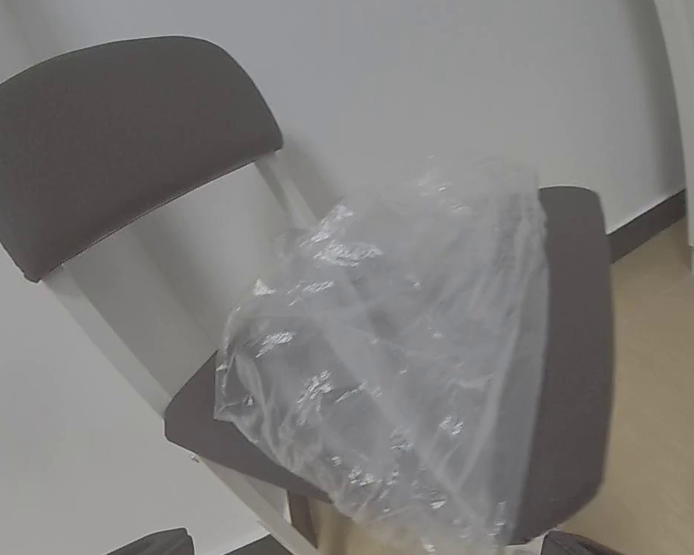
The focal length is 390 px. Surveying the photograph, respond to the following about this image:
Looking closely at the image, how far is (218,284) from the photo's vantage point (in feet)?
2.313

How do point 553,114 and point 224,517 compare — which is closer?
point 224,517

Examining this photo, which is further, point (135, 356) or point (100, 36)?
point (100, 36)

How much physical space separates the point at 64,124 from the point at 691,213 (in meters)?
1.109

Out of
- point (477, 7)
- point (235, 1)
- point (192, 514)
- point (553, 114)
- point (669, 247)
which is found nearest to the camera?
point (192, 514)

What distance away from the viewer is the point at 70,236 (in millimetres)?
316

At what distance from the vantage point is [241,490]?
0.407m

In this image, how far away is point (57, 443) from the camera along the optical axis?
1.411ft

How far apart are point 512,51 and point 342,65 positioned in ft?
1.181

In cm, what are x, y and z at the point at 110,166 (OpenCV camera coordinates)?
(-23.7, -11.8, 35.4)

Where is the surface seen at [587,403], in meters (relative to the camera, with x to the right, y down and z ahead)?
(0.109, 0.053, 0.148)

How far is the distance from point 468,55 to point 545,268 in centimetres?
63.8

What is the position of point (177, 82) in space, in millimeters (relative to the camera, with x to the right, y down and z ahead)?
(-204, -243, 433)

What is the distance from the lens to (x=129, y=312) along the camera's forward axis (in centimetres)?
49.8

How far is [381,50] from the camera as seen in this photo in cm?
66.7

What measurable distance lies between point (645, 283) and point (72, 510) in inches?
50.81

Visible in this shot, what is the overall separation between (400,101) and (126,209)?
0.531m

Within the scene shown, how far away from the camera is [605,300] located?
0.684 ft

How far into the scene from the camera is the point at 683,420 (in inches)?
18.68

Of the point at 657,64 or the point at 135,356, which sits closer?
the point at 135,356

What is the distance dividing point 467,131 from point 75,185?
68.0cm

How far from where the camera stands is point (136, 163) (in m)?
0.376

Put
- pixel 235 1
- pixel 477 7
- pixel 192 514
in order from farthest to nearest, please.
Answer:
pixel 477 7 → pixel 235 1 → pixel 192 514
